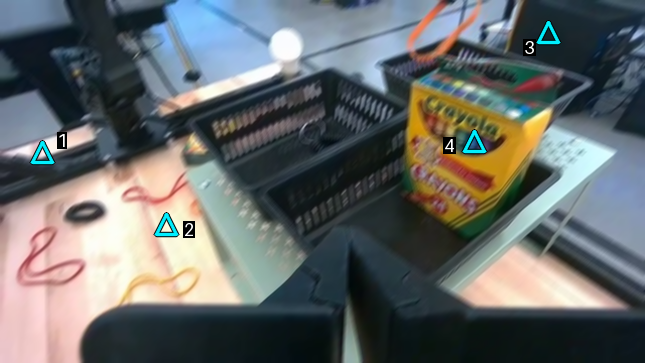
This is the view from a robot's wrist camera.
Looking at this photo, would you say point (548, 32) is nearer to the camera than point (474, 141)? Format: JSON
{"value": false}
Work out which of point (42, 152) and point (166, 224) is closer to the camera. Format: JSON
{"value": "point (166, 224)"}
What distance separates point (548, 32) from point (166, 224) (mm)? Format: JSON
{"value_mm": 2399}
